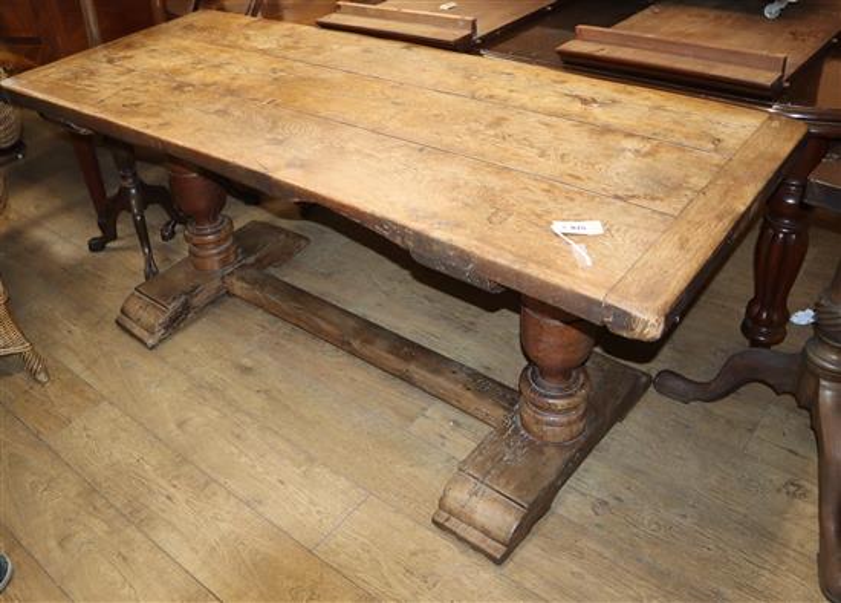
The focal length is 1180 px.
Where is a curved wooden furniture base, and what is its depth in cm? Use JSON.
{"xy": [734, 377], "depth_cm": 297.5}
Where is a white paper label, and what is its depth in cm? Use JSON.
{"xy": [578, 227], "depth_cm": 224.6}
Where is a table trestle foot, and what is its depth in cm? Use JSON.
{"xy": [537, 433], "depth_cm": 281.8}
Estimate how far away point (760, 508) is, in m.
2.78
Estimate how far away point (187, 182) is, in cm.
333.6
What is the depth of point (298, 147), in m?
2.55
